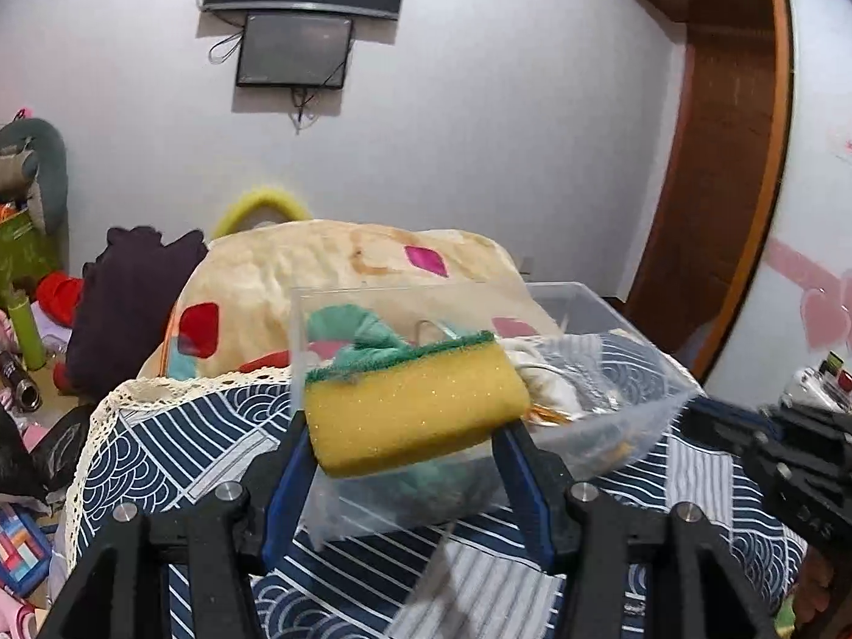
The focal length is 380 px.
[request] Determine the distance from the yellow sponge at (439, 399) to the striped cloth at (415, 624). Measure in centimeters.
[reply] 13.2 cm
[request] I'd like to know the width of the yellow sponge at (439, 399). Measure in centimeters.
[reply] 3.4 cm
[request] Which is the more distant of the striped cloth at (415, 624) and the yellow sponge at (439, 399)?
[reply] the striped cloth
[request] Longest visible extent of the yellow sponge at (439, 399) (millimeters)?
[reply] 65 mm
